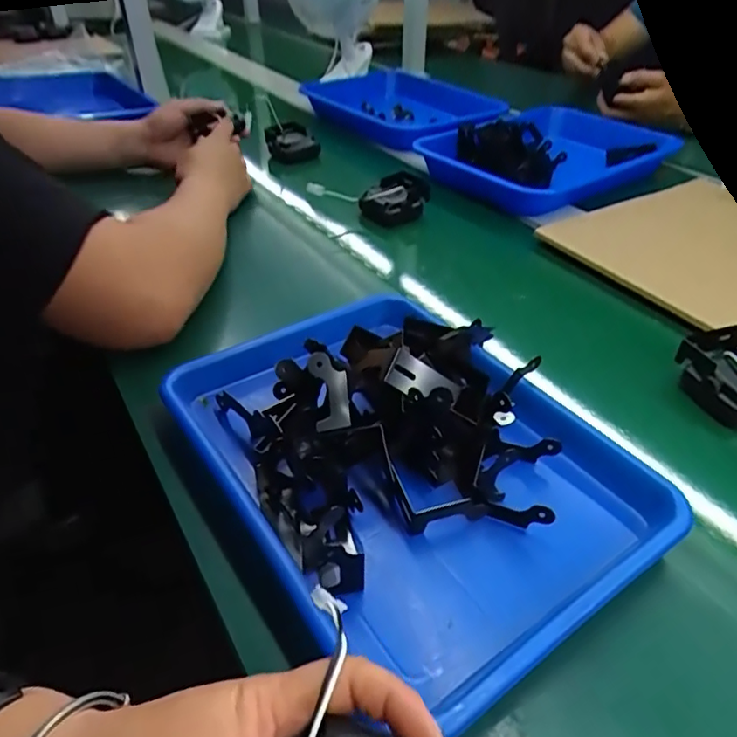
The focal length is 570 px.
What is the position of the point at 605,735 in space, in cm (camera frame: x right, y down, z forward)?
(12.0, 18.6, 29.0)

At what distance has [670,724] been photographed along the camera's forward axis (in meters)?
0.296

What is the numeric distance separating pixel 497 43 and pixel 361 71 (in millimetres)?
1665

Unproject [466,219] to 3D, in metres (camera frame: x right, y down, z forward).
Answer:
(0.130, -0.197, 0.758)

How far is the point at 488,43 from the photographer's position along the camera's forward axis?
2.519 metres

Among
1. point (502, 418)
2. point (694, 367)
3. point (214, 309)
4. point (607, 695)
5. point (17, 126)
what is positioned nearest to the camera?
point (607, 695)

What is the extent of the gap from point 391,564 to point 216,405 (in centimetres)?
19.9

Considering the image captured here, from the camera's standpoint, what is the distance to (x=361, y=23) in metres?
1.117

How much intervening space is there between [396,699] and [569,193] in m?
0.701

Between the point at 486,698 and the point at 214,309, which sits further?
the point at 214,309

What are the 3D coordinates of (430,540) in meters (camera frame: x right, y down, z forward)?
(0.041, 0.114, 0.378)

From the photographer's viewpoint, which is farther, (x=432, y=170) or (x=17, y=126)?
(x=17, y=126)

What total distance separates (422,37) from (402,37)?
0.142ft

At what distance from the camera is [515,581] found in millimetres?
349

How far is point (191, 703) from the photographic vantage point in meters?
0.214

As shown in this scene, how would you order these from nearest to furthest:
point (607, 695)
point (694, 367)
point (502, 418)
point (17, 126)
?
point (607, 695) → point (502, 418) → point (694, 367) → point (17, 126)

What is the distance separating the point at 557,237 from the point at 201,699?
2.079ft

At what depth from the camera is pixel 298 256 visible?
30.74 inches

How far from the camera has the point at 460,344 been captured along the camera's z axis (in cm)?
44.1

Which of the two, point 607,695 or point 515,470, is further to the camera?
point 515,470

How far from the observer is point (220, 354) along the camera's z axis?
18.76 inches

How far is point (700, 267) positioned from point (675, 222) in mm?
88

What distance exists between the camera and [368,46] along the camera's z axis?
47.44 inches
